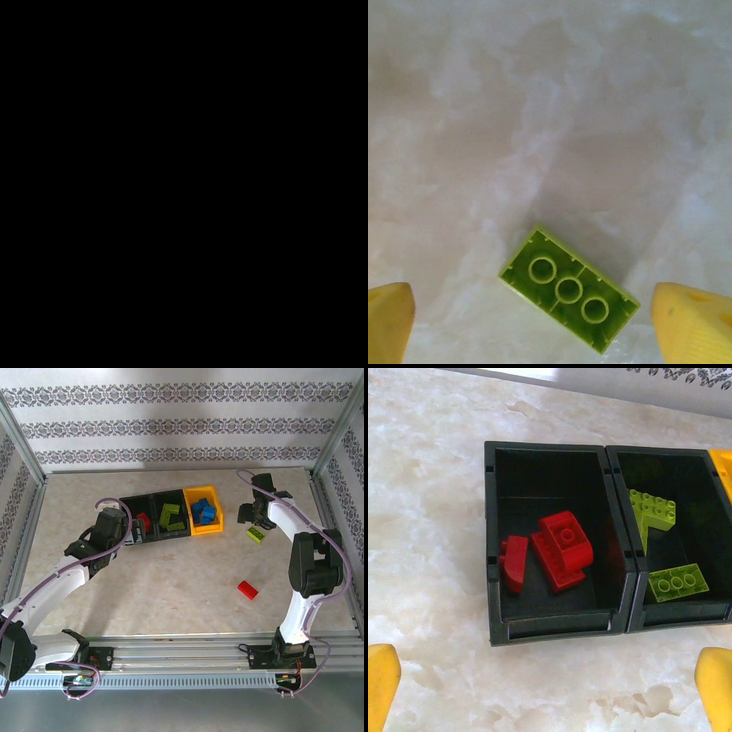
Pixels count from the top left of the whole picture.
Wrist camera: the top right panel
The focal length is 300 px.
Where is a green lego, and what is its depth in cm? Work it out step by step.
Position in the image: (569, 290)
Opposite edges: (519, 251), (620, 329)
Apparent size = √((620 − 519)² + (329 − 251)²) = 128 px
Physical size ≈ 6.2 cm
Depth = focal length × physical size ÷ apparent size = 300 × 6.2 ÷ 128 = 14.5 cm
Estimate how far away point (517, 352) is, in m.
0.167
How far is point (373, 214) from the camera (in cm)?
16.6
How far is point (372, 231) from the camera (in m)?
0.166
